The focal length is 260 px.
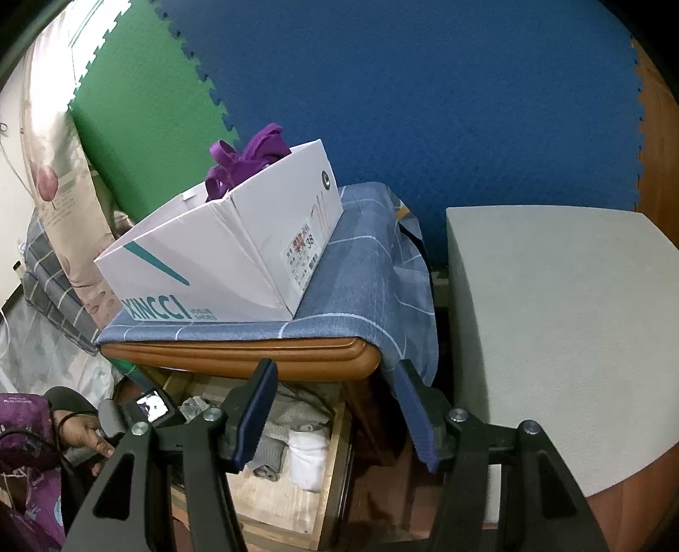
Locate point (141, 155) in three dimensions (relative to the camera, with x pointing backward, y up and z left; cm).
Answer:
(-54.9, 42.2, 59.2)

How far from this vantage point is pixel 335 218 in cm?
33.5

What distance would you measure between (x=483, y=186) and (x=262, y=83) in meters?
0.491

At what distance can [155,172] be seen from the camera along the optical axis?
0.588m

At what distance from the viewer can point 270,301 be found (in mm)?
204

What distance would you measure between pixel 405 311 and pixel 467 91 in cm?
40.4

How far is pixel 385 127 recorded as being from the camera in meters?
0.407

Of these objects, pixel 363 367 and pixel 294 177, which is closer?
pixel 363 367

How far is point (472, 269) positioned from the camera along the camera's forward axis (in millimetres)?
246

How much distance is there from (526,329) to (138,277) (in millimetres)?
378

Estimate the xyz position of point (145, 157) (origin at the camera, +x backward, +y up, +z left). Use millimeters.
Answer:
(-553, 410, 570)

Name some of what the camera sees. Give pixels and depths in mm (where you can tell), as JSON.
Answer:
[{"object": "white shoe box", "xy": [221, 263], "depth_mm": 185}, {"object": "drawer", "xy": [272, 501], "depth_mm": 263}, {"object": "grey block", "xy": [560, 340]}]

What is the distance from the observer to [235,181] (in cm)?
17.9

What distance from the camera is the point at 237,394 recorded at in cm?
8.4

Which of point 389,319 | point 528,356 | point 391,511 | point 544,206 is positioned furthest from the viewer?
point 391,511

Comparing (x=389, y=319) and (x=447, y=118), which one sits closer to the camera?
(x=389, y=319)

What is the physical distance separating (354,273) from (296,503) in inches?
12.03

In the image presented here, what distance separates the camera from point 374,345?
0.620 ft
